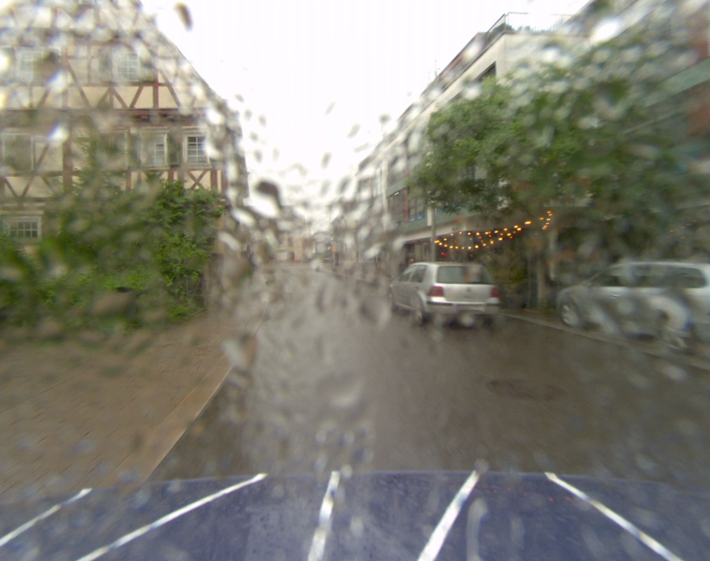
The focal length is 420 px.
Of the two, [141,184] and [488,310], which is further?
[141,184]

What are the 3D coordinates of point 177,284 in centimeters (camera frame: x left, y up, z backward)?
(454, -9, -1037)

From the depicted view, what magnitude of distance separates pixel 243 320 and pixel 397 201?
19.3 m

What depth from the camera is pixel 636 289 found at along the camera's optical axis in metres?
7.68

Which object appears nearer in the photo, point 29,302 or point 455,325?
point 455,325

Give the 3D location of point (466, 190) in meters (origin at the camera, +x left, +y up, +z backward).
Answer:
(-3.45, 2.85, -13.13)

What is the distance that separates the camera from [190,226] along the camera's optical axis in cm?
1333

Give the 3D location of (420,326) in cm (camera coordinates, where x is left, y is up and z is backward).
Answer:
(-149, -107, -990)

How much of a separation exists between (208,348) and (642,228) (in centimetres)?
1042

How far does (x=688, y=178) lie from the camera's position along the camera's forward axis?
39.7 feet

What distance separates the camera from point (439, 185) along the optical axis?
1214cm

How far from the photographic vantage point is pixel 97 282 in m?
10.5

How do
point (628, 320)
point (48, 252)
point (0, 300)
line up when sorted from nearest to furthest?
point (628, 320), point (0, 300), point (48, 252)

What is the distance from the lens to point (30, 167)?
1375 centimetres

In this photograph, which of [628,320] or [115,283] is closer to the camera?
[628,320]

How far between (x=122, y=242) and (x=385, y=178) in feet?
69.7

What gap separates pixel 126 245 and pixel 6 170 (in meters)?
6.70

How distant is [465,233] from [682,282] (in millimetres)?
13027

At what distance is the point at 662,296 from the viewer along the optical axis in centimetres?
702

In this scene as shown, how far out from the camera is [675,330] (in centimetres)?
674

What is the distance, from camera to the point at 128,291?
8.97 m

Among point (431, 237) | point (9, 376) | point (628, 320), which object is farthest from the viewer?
point (431, 237)

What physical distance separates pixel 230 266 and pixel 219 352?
10.5 meters
